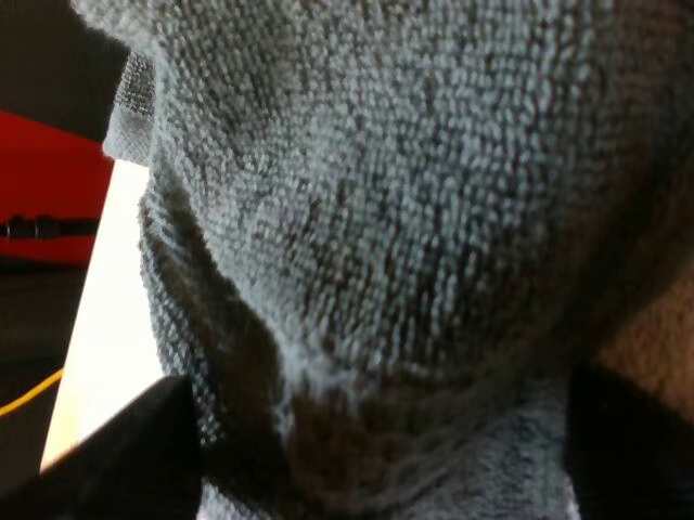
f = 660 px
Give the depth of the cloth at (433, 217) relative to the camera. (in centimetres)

Around 10.4 centimetres

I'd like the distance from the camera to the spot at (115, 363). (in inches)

Around 12.6 inches

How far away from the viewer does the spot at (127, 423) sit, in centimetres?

Around 10.3 centimetres

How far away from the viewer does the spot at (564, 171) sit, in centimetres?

Around 9.9 centimetres

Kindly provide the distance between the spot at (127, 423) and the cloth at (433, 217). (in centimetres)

Around 5.8 centimetres

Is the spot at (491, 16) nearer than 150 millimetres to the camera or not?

Yes

